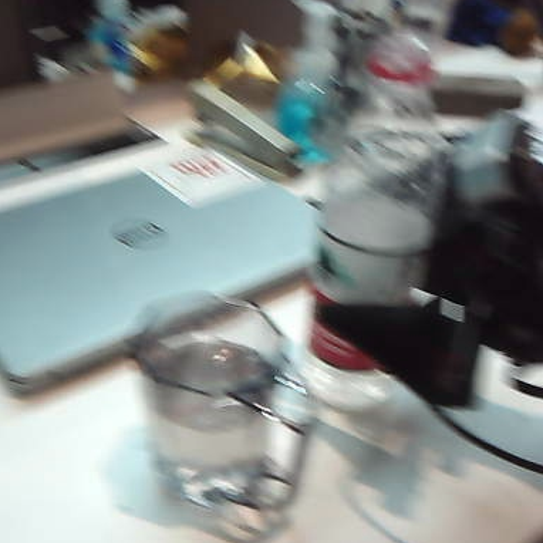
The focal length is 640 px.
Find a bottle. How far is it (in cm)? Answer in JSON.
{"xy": [384, 182], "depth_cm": 33.6}
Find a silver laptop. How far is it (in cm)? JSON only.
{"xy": [53, 279], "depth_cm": 51.2}
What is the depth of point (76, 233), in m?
0.566
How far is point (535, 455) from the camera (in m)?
0.410
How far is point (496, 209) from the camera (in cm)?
31.0
